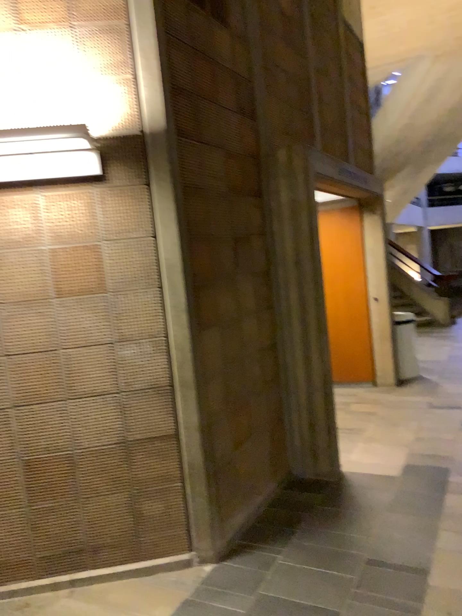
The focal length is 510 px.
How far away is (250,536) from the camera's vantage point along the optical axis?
2857 millimetres

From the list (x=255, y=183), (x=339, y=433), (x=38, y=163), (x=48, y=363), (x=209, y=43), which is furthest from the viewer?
(x=339, y=433)

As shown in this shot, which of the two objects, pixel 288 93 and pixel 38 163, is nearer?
pixel 38 163

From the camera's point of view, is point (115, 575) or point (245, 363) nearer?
point (115, 575)

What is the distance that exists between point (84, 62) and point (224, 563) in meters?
2.58

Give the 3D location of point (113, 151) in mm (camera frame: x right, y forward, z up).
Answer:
(-568, 2492, 727)

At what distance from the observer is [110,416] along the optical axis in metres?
2.56

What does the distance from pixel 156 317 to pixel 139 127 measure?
0.93 metres

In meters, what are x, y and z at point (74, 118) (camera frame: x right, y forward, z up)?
(-0.74, 2.44, 0.87)

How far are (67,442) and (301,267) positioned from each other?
1.82 metres

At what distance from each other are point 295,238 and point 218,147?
0.82m

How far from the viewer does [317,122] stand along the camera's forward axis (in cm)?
450

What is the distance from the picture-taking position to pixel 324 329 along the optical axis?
3564 millimetres

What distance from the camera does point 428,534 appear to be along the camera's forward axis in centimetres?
274

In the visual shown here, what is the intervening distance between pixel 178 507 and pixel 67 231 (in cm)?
151

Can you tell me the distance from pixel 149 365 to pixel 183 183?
3.08 feet

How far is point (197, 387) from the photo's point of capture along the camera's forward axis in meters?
2.60

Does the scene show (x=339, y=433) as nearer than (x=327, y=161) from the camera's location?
No

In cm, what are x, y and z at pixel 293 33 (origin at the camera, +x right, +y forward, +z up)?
(51, 414, 216)

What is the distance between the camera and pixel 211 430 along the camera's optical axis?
2730mm

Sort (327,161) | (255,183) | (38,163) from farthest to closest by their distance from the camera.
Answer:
(327,161) > (255,183) > (38,163)

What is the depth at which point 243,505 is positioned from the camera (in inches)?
118

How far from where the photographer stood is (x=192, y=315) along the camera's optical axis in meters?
2.57
